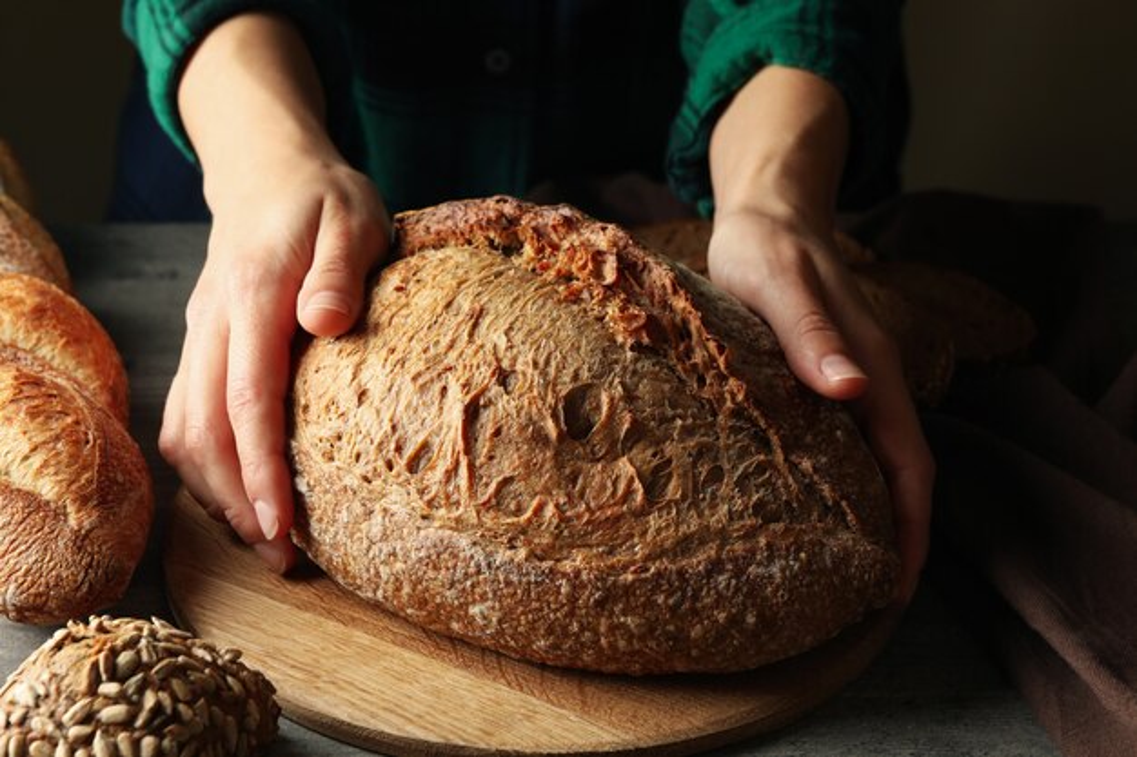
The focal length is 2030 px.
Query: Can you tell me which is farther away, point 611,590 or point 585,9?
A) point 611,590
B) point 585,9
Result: B)
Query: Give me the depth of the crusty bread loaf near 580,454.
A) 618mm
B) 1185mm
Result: A)
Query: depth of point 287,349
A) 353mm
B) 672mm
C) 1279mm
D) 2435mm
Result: B)
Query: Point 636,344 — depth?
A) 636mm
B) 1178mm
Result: A)
